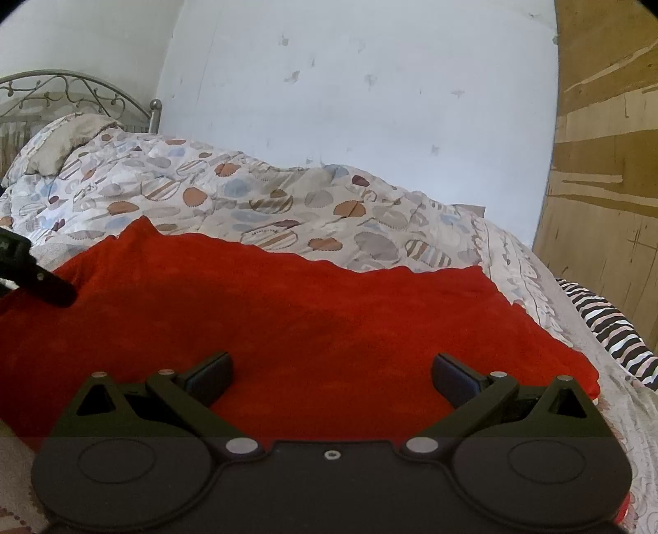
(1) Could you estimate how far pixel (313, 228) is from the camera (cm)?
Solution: 46.6 cm.
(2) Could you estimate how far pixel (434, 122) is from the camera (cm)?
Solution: 128.3 cm.
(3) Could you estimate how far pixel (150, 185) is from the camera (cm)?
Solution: 51.1 cm.
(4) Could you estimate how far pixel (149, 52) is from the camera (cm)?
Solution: 125.9 cm.
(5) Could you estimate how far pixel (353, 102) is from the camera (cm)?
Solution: 133.7 cm.
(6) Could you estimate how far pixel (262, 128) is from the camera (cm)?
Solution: 146.9 cm.
